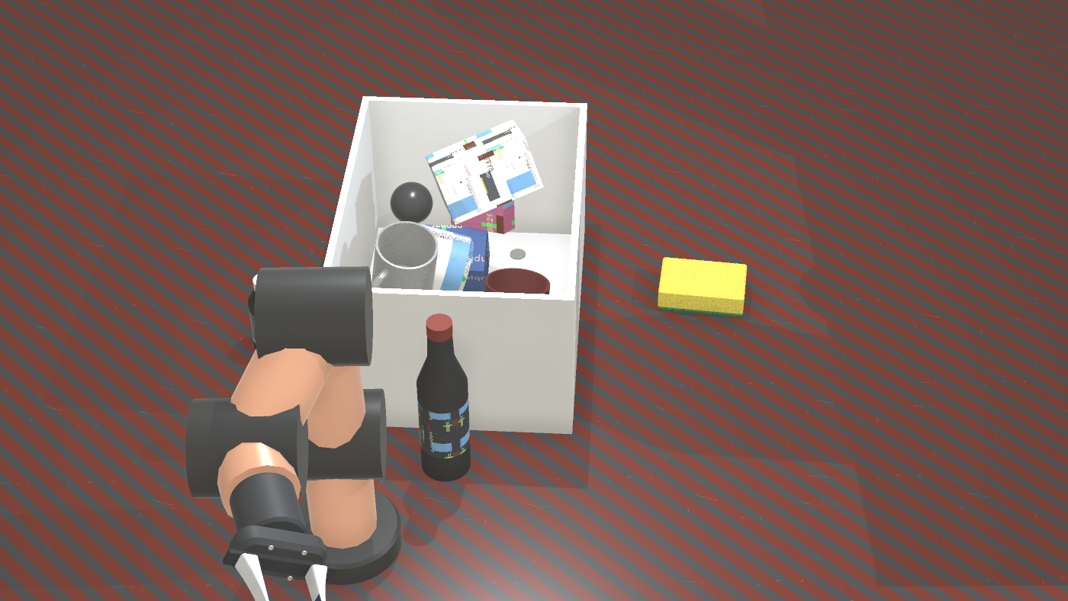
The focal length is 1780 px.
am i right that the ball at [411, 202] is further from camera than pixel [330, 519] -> yes
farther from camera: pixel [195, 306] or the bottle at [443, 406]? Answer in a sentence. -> The farther one is pixel [195, 306].
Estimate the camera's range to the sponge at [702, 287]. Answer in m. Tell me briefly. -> Around 2.37 metres.
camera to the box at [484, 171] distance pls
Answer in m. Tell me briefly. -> About 2.24 metres.
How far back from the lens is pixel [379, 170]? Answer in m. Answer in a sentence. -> I'd say 2.45 metres.
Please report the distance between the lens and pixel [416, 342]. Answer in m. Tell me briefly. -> Roughly 2.12 metres.
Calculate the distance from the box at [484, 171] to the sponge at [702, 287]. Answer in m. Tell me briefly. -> Best guess: 0.34 metres.
